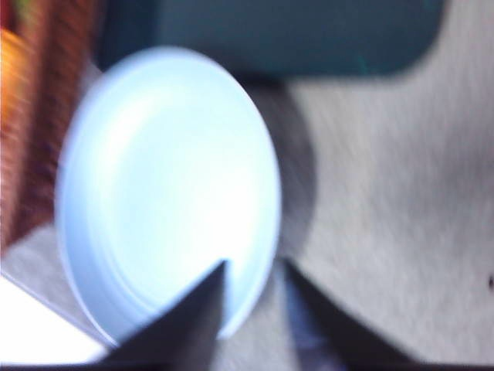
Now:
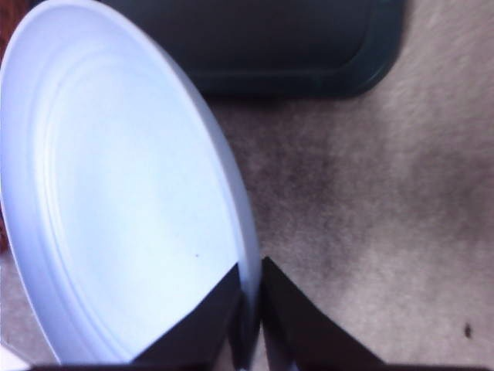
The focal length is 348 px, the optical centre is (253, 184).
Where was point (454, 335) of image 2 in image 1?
[478, 286]
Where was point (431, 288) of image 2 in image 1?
[459, 244]
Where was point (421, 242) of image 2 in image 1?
[451, 203]
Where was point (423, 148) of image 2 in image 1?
[457, 119]
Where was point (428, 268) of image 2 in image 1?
[457, 226]
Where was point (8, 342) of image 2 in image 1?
[50, 301]
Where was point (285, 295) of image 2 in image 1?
on the gripper
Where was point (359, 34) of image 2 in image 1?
[403, 18]
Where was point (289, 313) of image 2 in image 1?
on the gripper
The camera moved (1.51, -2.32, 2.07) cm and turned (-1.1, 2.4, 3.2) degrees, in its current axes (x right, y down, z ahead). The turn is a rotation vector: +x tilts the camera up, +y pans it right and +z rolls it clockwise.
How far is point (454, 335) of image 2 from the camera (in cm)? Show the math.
In image 1: (478, 286)
Lens distortion: small
With the camera's turn undone = (478, 286) rotated by (1.1, -2.4, -3.2) degrees = (462, 264)
Disparity in y = 264 - 335 = -71 px
Pixels from centre = 264 - 184 = 80 px
Depth = (focal length * move down - pixels from centre * move ahead) / disparity = (348 * (-2.32) - 80 * 2.07) / (-71) = (-807.36 - 165.6) / (-71) = -972.96 / (-71) = 13.7 cm
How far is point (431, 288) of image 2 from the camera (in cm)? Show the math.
In image 1: (459, 244)
Lens distortion: small
With the camera's turn undone = (459, 244) rotated by (1.1, -2.4, -3.2) degrees = (442, 225)
Disparity in y = 225 - 288 = -63 px
Pixels from centre = 225 - 184 = 41 px
Depth = (focal length * move down - pixels from centre * move ahead) / disparity = (348 * (-2.32) - 41 * 2.07) / (-63) = (-807.36 - 84.87) / (-63) = -892.23 / (-63) = 14.2 cm
